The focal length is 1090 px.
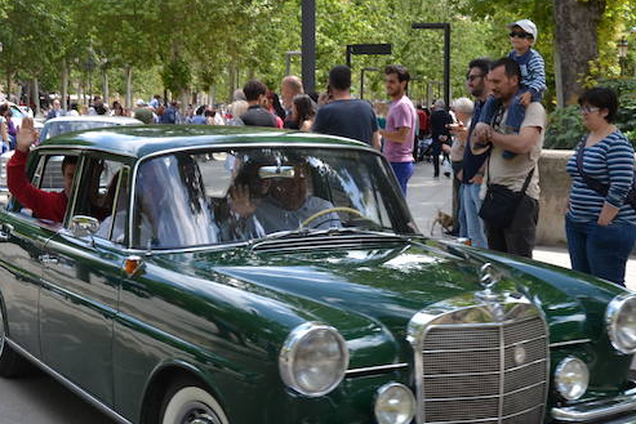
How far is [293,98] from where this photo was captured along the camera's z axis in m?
11.3

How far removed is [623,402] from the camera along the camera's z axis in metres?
4.57

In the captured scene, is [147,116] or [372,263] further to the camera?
[147,116]

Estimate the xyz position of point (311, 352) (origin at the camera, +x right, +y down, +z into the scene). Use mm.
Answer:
(-23, 499, 3839)

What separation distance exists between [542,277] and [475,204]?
4098 millimetres

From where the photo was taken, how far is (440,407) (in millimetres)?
4051

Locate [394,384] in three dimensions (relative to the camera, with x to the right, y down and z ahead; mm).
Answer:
(278, 632, 3959)

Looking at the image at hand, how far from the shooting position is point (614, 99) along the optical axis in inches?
261

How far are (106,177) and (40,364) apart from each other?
45.0 inches

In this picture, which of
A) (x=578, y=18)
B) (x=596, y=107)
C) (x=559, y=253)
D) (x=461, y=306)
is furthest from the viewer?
(x=578, y=18)

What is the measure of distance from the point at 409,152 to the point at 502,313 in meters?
6.47

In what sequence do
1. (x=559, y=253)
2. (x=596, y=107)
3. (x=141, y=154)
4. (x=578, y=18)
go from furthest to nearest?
1. (x=578, y=18)
2. (x=559, y=253)
3. (x=596, y=107)
4. (x=141, y=154)

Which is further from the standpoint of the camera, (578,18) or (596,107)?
(578,18)

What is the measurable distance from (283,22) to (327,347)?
48673 mm

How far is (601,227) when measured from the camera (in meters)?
6.76

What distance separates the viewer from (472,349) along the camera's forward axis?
13.4 ft

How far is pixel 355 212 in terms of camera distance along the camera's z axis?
5.44m

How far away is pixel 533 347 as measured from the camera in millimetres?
4286

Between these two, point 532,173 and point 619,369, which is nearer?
point 619,369

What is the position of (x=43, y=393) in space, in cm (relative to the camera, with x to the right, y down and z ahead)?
(-164, 108, 643)

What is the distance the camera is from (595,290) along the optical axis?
15.5ft

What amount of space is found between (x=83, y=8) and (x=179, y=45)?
482 cm

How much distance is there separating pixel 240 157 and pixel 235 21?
45899 mm
